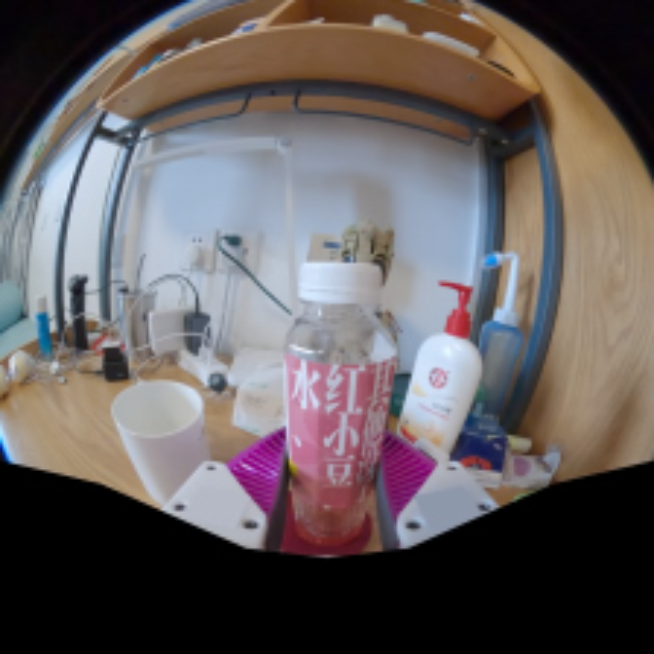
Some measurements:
Which one is closer to the lens, the surface at 351,176 or the surface at 515,322, in this image?

surface at 515,322

So how far away from us is the surface at 372,156 in this picture? Answer in inches. Roughly is fine.

15

Please report the distance between the lens and the surface at 477,182. Answer in inches. Roughly is fine.

15

Estimate how far from the lens the surface at 348,127 is. Answer in inches. Roughly is fine.

15

